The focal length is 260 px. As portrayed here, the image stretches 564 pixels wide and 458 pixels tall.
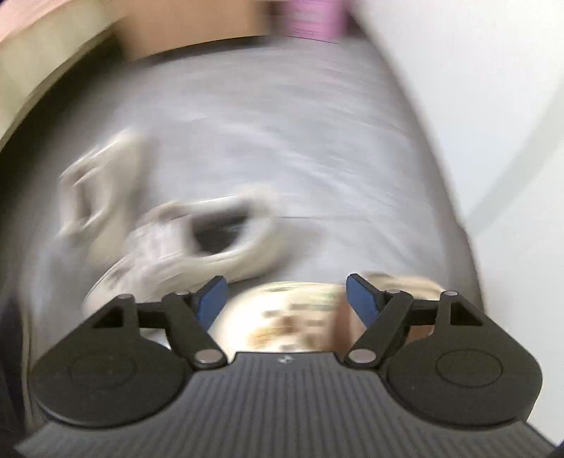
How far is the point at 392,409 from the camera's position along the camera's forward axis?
0.04 m

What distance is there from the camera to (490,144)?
21.3cm

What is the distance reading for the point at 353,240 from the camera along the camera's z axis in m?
0.30

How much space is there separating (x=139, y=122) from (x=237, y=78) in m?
0.23

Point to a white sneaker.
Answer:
(197, 242)

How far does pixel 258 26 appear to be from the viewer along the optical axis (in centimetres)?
54.6

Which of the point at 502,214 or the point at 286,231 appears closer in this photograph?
the point at 502,214

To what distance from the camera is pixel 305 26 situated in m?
0.61

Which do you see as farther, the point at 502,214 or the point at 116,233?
the point at 116,233

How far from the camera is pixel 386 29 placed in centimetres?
45.6

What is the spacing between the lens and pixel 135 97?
0.52 meters

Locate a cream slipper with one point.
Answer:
[282,316]

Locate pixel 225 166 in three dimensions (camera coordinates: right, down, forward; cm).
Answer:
(-9.2, -8.2, 37.8)

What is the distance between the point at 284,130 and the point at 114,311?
385 mm

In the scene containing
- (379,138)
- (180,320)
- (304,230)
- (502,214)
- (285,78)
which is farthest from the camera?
(285,78)

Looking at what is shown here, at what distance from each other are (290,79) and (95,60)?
3.065 ft

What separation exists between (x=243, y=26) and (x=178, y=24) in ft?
0.59

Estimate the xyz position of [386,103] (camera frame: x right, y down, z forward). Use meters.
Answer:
(0.191, -0.224, 0.439)

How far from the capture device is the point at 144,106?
0.49m
